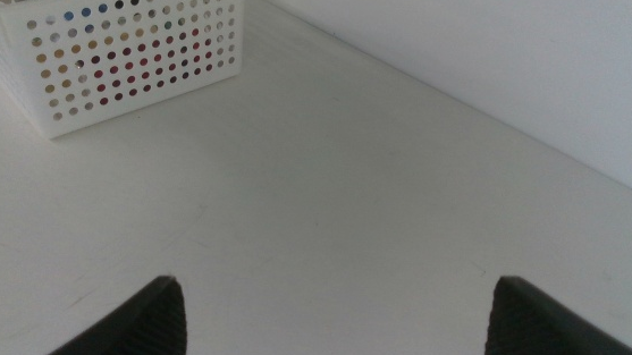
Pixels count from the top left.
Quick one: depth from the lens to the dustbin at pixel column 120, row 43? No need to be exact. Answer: 50 cm
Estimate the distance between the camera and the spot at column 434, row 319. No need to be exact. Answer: 39 cm
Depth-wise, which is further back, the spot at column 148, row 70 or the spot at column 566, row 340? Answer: the spot at column 148, row 70
